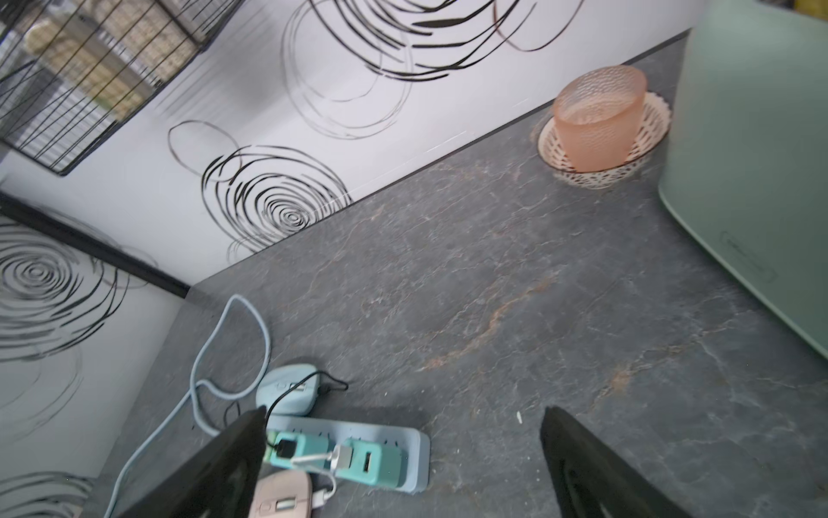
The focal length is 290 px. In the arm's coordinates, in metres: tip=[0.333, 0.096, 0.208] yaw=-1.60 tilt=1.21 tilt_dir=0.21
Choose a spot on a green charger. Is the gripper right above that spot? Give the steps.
Green charger: pixel (375, 466)
Where the gripper would land: (540, 474)
Offset right in the image: about -0.103 m
Offset up in the image: about 0.002 m
Image right, in the arm's axes = (cos(yaw), sin(yaw)) = (cos(-1.60), sin(-1.60)) = (-0.029, -1.000)
Image up, in the arm's axes = (-sin(yaw), cos(yaw)) = (1.000, -0.029)
Move = offset right * image right + offset up * image up = -0.103 * (-0.029, -1.000) + 0.002 * (1.000, -0.029) = (0.005, 0.103) m
Target = tip + move = (0.333, 0.096) + (0.005, 0.103) = (0.338, 0.199) m
Distance to move = sqrt(0.005^2 + 0.103^2) = 0.103 m
Lined up (within 0.02 m)? 0.103 >= 0.02, so no
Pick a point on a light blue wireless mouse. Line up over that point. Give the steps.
Light blue wireless mouse: pixel (297, 403)
Where the gripper would land: (540, 474)
Offset right in the image: about -0.258 m
Offset up in the image: about 0.071 m
Image right, in the arm's axes = (cos(yaw), sin(yaw)) = (cos(-1.60), sin(-1.60)) = (-0.029, -1.000)
Image up, in the arm's axes = (-sin(yaw), cos(yaw)) = (1.000, -0.029)
Move = offset right * image right + offset up * image up = -0.258 * (-0.029, -1.000) + 0.071 * (1.000, -0.029) = (0.078, 0.256) m
Target = tip + move = (0.333, 0.096) + (0.078, 0.256) = (0.411, 0.352) m
Distance to move = sqrt(0.078^2 + 0.256^2) = 0.268 m
Lined up before the move (within 0.02 m)? 0.268 >= 0.02, so no
